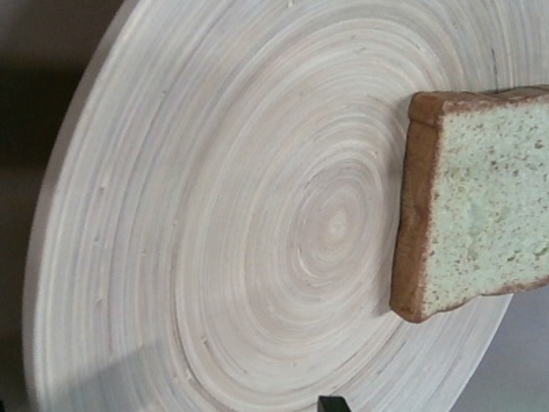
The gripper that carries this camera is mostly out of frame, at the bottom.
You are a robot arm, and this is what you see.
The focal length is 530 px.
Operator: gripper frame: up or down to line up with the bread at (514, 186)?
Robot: Up.
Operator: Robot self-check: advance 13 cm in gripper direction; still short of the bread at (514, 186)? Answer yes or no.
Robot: No.
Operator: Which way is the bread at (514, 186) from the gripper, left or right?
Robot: right
